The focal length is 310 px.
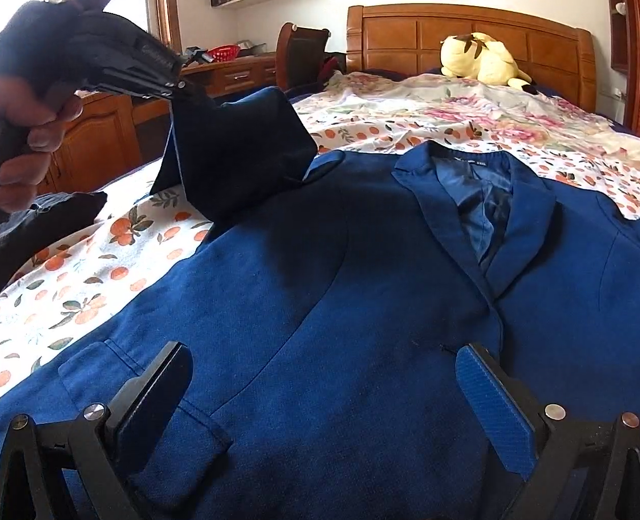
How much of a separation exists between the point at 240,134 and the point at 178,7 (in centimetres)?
183.6

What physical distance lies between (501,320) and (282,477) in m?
0.153

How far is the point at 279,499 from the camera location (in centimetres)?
9.3

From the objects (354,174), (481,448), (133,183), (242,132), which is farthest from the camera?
(133,183)

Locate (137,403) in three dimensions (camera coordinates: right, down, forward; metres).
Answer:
(-0.050, 0.039, 0.070)

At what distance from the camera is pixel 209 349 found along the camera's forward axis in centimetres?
16.4

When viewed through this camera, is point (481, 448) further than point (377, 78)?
No

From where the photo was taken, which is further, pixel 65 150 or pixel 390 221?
pixel 65 150

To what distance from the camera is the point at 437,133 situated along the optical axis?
0.512 m

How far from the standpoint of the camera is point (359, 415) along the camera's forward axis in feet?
0.412

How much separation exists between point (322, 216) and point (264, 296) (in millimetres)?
102

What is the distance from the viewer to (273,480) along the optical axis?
9.9 centimetres

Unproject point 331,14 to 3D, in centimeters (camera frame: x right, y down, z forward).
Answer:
(6.6, -145.7, 146.6)

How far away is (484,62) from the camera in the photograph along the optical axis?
104.5cm

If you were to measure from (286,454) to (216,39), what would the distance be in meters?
2.215

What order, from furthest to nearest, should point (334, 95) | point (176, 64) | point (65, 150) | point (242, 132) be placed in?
point (334, 95), point (65, 150), point (242, 132), point (176, 64)

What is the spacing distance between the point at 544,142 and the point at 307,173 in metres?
0.580

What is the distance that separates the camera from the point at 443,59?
1148 millimetres

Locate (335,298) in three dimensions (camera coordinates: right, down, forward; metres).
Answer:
(0.009, 0.024, 0.196)

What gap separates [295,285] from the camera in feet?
0.673

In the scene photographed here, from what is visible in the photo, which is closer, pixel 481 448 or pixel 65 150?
pixel 481 448

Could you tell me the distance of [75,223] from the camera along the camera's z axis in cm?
32.6

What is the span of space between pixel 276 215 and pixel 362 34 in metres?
1.662
